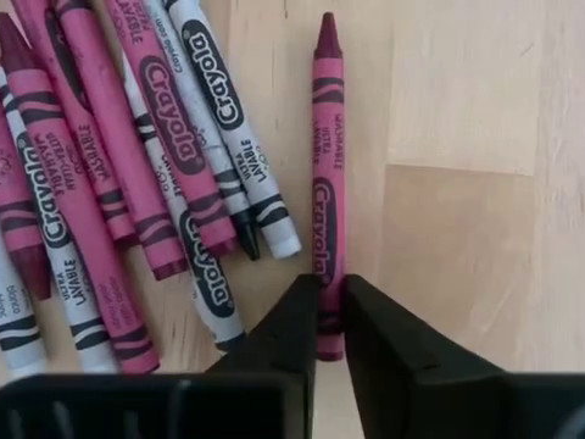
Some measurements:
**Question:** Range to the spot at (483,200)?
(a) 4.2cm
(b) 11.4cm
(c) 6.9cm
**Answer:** (b)

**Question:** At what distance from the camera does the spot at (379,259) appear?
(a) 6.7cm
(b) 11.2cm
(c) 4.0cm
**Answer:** (b)

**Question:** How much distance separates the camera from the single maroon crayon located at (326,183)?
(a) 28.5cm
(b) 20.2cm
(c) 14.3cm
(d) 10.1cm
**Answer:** (d)

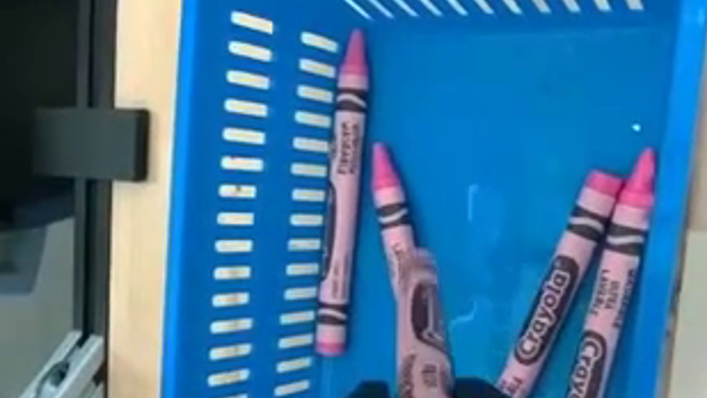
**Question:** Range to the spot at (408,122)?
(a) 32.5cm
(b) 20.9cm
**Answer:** (b)

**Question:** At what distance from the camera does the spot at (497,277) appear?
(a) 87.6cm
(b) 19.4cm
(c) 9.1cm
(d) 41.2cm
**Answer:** (b)

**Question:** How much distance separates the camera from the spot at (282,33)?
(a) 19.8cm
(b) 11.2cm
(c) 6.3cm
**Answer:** (a)

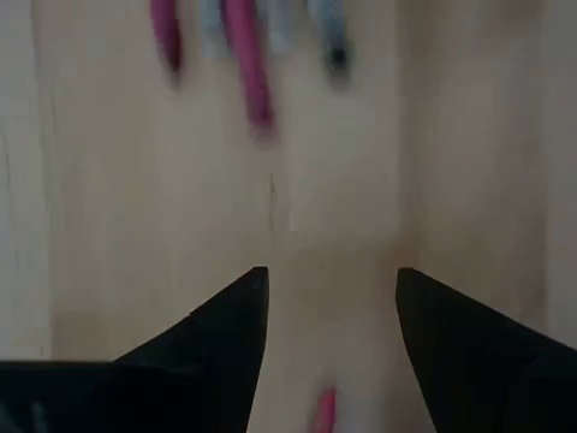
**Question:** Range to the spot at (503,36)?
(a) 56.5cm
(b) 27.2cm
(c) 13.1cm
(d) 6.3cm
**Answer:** (c)

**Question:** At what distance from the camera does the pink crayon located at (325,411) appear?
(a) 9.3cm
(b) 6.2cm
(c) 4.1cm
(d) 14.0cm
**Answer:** (d)

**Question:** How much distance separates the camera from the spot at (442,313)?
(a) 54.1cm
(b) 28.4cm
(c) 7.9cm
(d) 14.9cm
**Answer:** (c)

